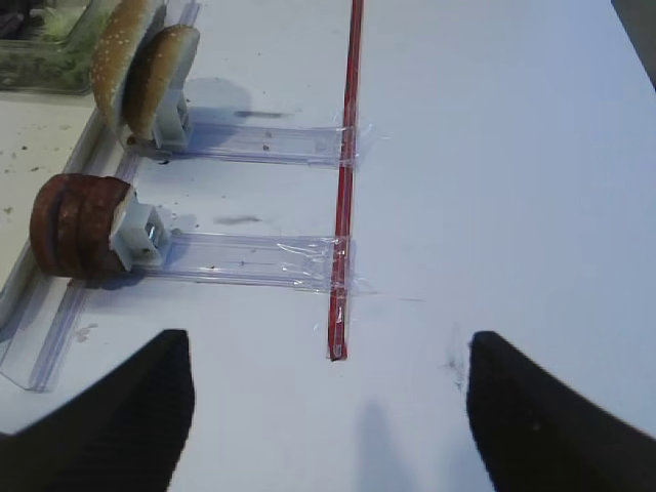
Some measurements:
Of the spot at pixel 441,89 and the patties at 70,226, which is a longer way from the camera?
The spot at pixel 441,89.
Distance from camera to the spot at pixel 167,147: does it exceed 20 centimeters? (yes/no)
Yes.
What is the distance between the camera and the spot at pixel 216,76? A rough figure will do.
45 centimeters.
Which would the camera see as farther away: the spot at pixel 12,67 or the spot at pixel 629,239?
The spot at pixel 12,67.
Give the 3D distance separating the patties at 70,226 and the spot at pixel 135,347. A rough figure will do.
8 centimeters.
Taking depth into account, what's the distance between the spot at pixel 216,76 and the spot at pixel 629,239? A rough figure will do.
35 centimeters.
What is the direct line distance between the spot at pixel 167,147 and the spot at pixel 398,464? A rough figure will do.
27 centimeters.
